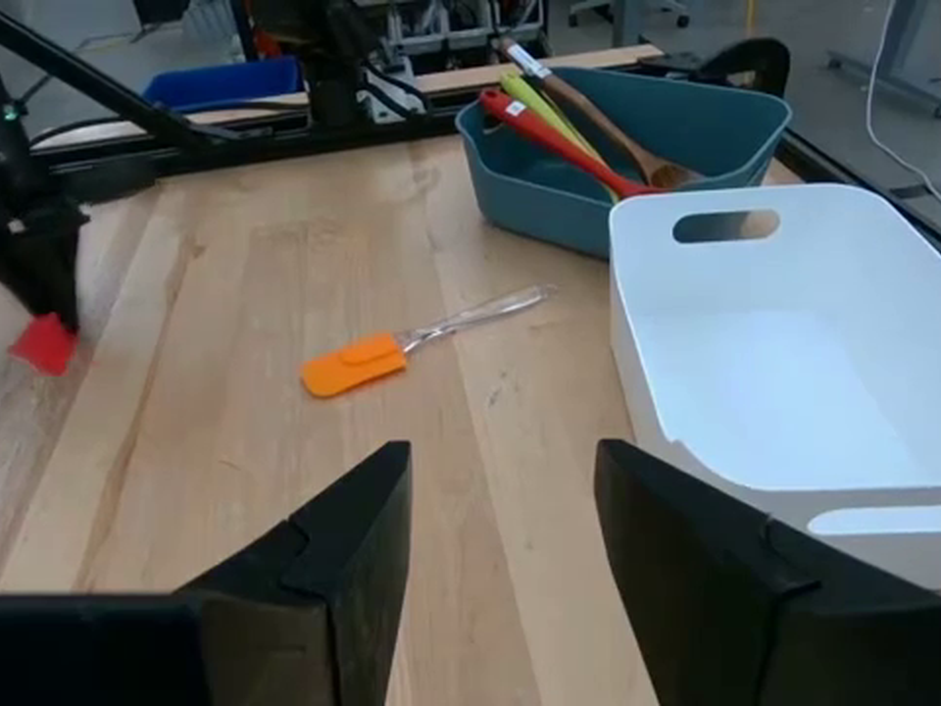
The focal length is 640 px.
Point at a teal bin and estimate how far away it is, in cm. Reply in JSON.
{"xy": [708, 126], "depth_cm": 45.7}
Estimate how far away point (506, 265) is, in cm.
44.7
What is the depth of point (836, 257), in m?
0.342
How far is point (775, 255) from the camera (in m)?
0.355
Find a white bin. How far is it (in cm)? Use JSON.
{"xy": [840, 389], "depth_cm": 32.7}
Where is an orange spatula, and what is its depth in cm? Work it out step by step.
Pixel: (369, 359)
Opposite edges: (303, 384), (554, 288)
Apparent span = √((554 − 303)² + (384 − 288)²) = 269 px
Physical span ≈ 17.3 cm
Depth = focal length × physical span ÷ apparent span = 640 × 17.3 ÷ 269 = 41.2 cm
